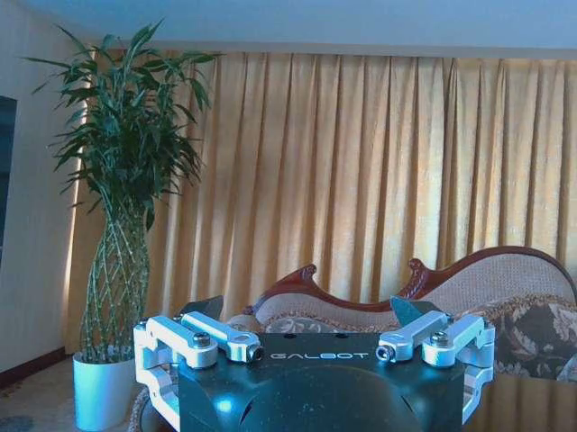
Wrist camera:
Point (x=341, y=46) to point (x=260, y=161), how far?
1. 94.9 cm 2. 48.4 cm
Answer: 1.
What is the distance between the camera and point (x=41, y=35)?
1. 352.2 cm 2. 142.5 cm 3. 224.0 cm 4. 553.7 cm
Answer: 3.
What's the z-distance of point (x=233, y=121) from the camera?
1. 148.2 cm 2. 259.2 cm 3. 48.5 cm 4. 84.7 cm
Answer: 2.
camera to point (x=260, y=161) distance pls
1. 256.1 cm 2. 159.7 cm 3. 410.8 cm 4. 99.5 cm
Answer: 1.
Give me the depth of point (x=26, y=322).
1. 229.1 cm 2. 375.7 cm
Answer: 1.
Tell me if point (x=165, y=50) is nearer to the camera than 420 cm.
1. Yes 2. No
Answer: 1.
